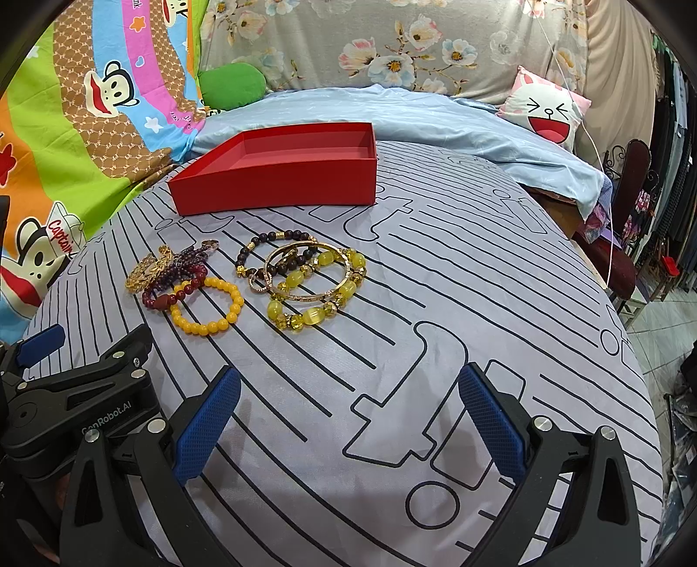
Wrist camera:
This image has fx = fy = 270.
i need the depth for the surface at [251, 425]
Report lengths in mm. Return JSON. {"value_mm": 120}
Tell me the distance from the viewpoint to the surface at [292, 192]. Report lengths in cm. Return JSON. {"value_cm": 26.0}
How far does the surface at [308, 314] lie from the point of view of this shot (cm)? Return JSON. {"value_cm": 16.5}
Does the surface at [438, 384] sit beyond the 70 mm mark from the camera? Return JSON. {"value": true}
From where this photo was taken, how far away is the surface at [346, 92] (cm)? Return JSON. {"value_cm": 93.8}
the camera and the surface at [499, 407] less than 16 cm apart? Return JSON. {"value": true}
